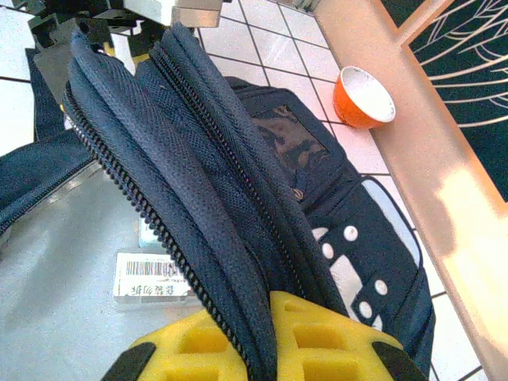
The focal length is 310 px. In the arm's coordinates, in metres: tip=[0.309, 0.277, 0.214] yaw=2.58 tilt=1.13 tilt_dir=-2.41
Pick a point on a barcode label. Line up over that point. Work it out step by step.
Barcode label: at (151, 278)
Spot straight below the gripper: (132, 364)
Gap right in the picture ~ -0.006 m, after correcting for the viewing angle (in raw pixels, the point is right of the landing spot)
Gap up in the picture ~ 0.052 m
Picture right, in the arm's axes = (cos(yaw), sin(yaw)) = (cos(2.58), sin(2.58)) = (-0.846, 0.533)
Picture up, in the arm's axes = (-sin(yaw), cos(yaw)) = (-0.533, -0.846)
Move = gap right * picture right + gap up * picture up = -0.006 * (-0.846, 0.533) + 0.052 * (-0.533, -0.846) = (-0.023, -0.047) m
Goal = tip + move = (0.309, 0.277) + (-0.023, -0.047) = (0.286, 0.230) m
Length of the move = sqrt((-0.023)**2 + (-0.047)**2) = 0.052 m
Lined up to begin with (within 0.02 m)? 0.052 >= 0.02, so no
